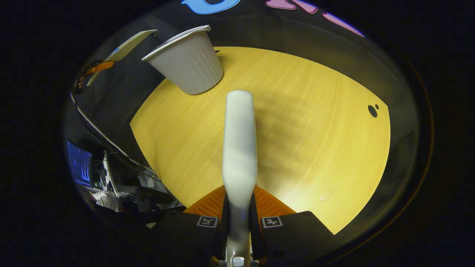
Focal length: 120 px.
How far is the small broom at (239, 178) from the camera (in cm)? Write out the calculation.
Actual size: about 3.0 cm
Edges: (222, 178), (256, 178)
Size in the image = 256 - 222 = 34 px
Depth = focal length * actual size / size in the image = 120 * 3.0 / 34 = 10.6 cm
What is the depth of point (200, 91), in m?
0.331
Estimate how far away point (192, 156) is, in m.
0.284
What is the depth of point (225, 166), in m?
0.100
